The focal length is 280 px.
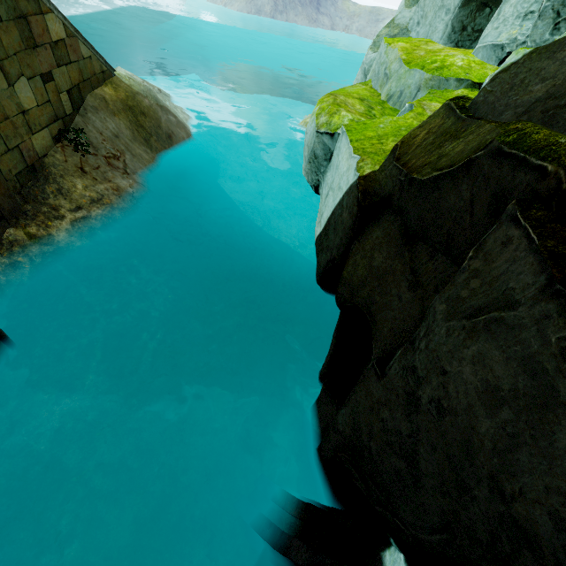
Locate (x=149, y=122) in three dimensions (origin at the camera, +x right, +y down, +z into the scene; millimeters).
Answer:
(-3575, -4312, 7602)

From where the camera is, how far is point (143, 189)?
21.8 feet

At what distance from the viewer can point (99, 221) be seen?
18.7 feet

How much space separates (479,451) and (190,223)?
650 cm

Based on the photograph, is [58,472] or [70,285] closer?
[58,472]

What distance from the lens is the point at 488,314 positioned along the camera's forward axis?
1.33m

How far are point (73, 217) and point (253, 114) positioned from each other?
9.25 meters

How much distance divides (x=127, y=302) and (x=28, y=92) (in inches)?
158

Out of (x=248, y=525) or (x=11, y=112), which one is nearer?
(x=248, y=525)

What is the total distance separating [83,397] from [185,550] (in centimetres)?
230

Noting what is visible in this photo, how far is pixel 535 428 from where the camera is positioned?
3.51 feet

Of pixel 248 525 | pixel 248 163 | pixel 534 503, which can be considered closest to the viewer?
pixel 534 503

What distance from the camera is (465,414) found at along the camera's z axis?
138 cm

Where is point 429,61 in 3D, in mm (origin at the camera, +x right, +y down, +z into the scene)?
(2737, -4143, 5293)

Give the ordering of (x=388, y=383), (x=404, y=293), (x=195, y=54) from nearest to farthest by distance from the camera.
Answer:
(x=388, y=383), (x=404, y=293), (x=195, y=54)

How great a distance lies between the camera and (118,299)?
498 cm

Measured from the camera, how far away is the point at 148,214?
249 inches

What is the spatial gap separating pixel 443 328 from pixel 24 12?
7.61m

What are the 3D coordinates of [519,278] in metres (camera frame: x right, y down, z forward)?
(1.09, -0.02, 1.30)

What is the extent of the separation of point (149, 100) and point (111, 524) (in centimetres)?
914

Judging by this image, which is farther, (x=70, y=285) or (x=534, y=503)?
(x=70, y=285)

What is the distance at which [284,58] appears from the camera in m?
31.5

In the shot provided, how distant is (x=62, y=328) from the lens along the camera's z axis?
175 inches
